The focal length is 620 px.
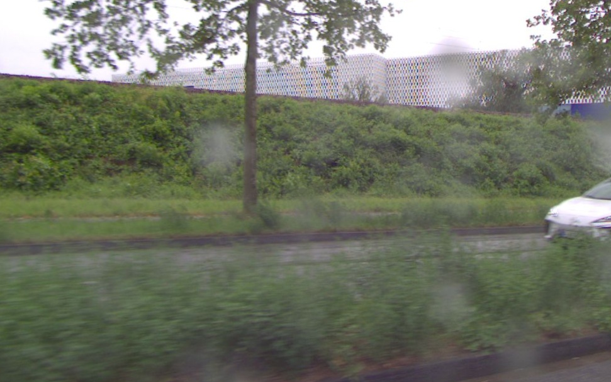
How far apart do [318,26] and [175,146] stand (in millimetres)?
13276

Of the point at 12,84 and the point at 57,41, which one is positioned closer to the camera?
the point at 57,41

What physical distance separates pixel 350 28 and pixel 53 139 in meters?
14.9

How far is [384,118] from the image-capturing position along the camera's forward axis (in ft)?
113

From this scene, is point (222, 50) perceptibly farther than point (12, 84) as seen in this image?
No

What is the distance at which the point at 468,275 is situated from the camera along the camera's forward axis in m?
5.86

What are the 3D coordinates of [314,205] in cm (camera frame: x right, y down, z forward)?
(25, 32, 1453)

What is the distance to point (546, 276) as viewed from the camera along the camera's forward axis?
5408 millimetres

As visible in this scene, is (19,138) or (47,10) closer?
(47,10)

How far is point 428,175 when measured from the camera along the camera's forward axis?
30.6m

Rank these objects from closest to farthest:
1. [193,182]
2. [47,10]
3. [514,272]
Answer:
1. [514,272]
2. [47,10]
3. [193,182]

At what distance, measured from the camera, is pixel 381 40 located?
17.1 meters

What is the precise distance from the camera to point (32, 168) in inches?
935

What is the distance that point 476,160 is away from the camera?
34.2m

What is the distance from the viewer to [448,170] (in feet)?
108

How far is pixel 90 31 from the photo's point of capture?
1299 cm

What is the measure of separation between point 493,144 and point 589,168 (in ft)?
24.1

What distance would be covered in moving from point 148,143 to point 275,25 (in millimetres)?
11851

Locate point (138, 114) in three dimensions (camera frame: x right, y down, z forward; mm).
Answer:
(-7673, -3438, 29425)

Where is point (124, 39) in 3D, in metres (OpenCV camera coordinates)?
(-4.04, -3.28, 14.33)

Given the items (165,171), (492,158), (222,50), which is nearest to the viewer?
(222,50)

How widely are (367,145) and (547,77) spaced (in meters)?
11.6

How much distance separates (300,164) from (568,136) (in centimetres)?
2068
